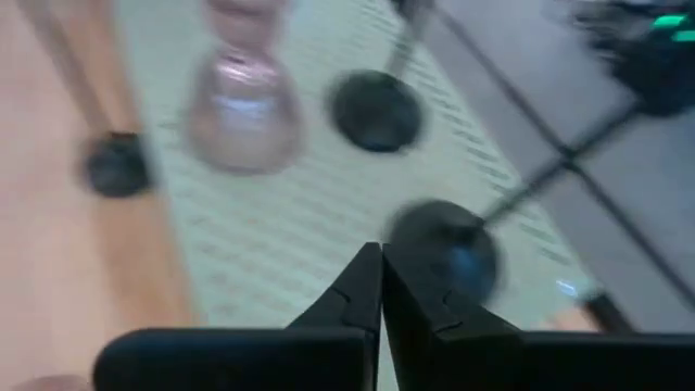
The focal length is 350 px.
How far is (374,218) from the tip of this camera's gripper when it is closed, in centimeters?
9.5

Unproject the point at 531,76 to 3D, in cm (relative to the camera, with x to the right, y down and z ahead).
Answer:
(110.6, -74.0, 214.0)

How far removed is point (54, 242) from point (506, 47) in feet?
8.28

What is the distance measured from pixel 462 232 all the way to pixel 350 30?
184mm

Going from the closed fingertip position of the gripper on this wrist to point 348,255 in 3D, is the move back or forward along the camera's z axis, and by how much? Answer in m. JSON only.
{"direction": "forward", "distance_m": 0.081}

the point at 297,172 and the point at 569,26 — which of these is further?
the point at 569,26

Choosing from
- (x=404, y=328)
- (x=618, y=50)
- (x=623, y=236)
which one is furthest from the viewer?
(x=618, y=50)

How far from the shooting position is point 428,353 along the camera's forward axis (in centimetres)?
6.3

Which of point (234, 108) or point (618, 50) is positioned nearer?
point (234, 108)

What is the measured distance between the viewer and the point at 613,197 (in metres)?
1.77

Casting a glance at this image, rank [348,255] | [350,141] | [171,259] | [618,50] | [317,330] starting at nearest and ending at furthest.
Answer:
[317,330], [348,255], [350,141], [171,259], [618,50]

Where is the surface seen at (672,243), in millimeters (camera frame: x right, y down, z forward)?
(1560, 217, 1699)

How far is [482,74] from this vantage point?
2038 millimetres

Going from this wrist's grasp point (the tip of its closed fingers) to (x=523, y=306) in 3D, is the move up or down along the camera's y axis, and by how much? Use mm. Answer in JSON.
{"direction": "down", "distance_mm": 42}

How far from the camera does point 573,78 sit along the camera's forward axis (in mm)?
2229

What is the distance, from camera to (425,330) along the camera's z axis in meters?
0.06

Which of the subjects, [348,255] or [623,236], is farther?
[623,236]

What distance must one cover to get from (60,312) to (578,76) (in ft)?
9.01

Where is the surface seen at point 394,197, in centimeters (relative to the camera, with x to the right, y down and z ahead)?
(2.7, -0.1, 21.4)

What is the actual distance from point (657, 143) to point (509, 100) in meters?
0.96

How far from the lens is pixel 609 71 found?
2372 millimetres

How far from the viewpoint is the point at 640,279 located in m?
1.54

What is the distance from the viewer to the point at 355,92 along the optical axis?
231 mm

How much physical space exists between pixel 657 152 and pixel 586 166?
0.59m

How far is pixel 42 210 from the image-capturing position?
294 millimetres

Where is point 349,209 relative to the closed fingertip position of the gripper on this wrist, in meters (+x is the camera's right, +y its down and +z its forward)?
(-0.011, -0.013, 0.094)
